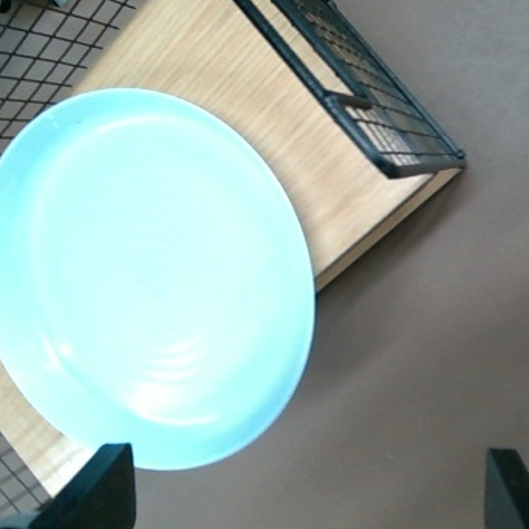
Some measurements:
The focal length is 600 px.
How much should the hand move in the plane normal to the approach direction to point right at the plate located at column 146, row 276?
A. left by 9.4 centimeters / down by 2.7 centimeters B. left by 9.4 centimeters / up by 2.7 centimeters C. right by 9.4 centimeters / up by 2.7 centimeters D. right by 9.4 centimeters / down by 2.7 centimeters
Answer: B
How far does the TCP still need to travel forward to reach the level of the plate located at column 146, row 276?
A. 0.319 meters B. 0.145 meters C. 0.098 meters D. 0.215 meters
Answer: B
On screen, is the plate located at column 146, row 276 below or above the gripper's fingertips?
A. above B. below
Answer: A
